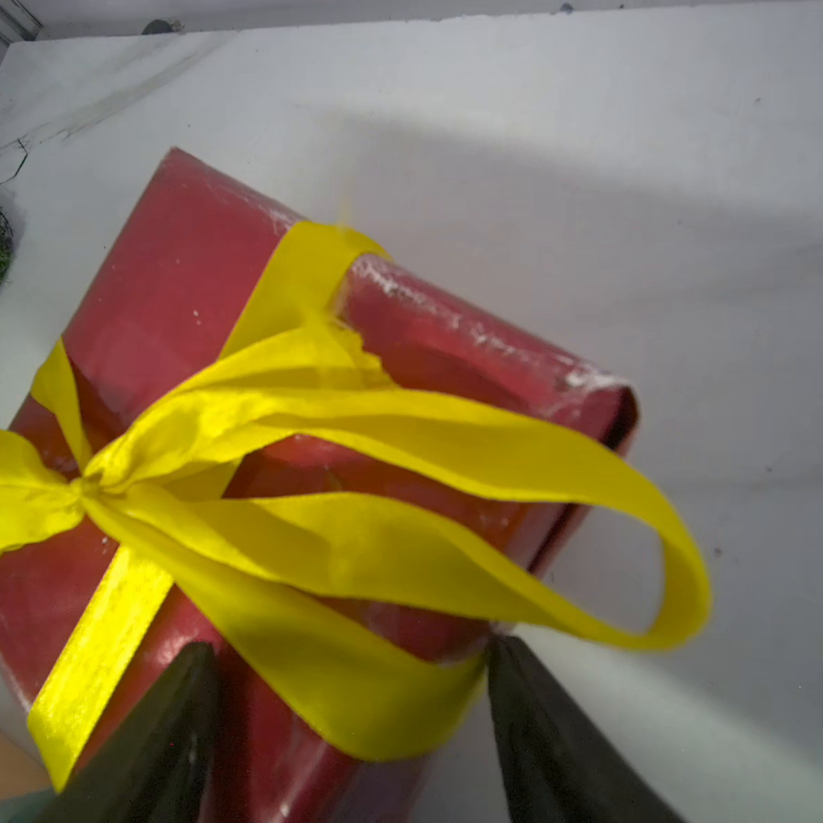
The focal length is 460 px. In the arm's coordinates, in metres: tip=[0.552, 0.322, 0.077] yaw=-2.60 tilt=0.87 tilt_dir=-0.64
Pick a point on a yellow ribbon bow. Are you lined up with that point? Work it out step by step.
Yellow ribbon bow: pixel (83, 491)
Going straight down, the gripper lands at: (351, 665)
Error right in the image ≈ -0.051 m
Error up in the image ≈ 0.032 m
Image right, in the arm's axes = (cos(yaw), sin(yaw)) = (cos(-2.60), sin(-2.60)) = (-0.857, -0.516)
Image up, in the arm's axes = (-sin(yaw), cos(yaw)) = (0.516, -0.857)
Move = error right * image right + error up * image up = -0.051 * (-0.857, -0.516) + 0.032 * (0.516, -0.857) = (0.060, -0.001) m
Target = tip + move = (0.552, 0.322) + (0.060, -0.001) = (0.612, 0.321) m
Length of the move = sqrt(0.060^2 + (-0.001)^2) = 0.060 m
Lined up (within 0.02 m)? 0.060 >= 0.02, so no
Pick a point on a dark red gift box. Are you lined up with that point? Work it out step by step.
Dark red gift box: pixel (169, 285)
Going straight down, the gripper lands at: (351, 665)
Error right in the image ≈ -0.042 m
Error up in the image ≈ 0.081 m
Image right, in the arm's axes = (cos(yaw), sin(yaw)) = (cos(-2.60), sin(-2.60)) = (-0.857, -0.516)
Image up, in the arm's axes = (-sin(yaw), cos(yaw)) = (0.516, -0.857)
Move = error right * image right + error up * image up = -0.042 * (-0.857, -0.516) + 0.081 * (0.516, -0.857) = (0.078, -0.048) m
Target = tip + move = (0.552, 0.322) + (0.078, -0.048) = (0.630, 0.274) m
Length of the move = sqrt(0.078^2 + (-0.048)^2) = 0.092 m
Lined up (within 0.02 m)? 0.092 >= 0.02, so no
